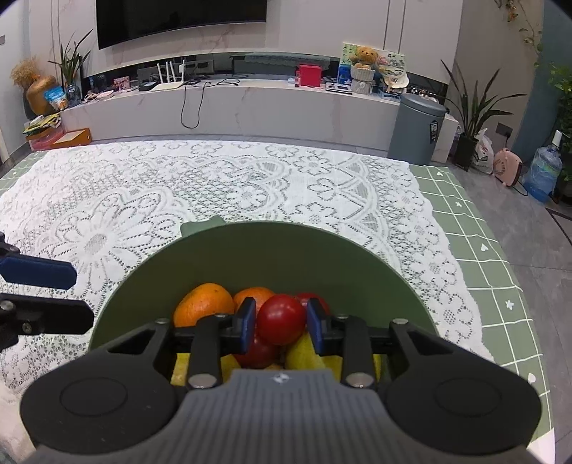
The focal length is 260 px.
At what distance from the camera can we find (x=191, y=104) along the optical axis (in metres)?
1.375

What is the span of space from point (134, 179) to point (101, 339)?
0.337m

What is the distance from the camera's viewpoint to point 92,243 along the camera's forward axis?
276mm

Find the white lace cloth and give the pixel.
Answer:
(179, 186)

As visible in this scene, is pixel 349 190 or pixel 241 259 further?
pixel 349 190

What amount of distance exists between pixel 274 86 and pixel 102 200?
1.276m

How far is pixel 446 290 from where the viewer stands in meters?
0.251

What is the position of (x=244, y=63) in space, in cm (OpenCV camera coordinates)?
(-23.8, -114.8, 145.2)

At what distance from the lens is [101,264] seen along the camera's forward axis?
25.6cm

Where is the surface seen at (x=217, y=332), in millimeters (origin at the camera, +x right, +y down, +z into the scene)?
(-22, 32, 87)

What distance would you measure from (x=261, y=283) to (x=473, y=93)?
1912mm

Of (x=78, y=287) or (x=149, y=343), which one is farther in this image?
(x=78, y=287)

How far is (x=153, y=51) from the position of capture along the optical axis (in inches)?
52.38

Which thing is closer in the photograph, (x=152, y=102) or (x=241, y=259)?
(x=241, y=259)

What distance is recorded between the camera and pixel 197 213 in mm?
326

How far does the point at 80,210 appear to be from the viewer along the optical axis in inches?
12.76

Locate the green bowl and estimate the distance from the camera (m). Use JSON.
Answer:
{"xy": [322, 246], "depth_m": 0.190}

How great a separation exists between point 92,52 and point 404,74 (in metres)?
2.235

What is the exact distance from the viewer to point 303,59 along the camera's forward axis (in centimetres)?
140.1

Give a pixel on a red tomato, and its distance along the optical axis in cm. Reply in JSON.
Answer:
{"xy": [281, 319], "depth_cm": 13.5}
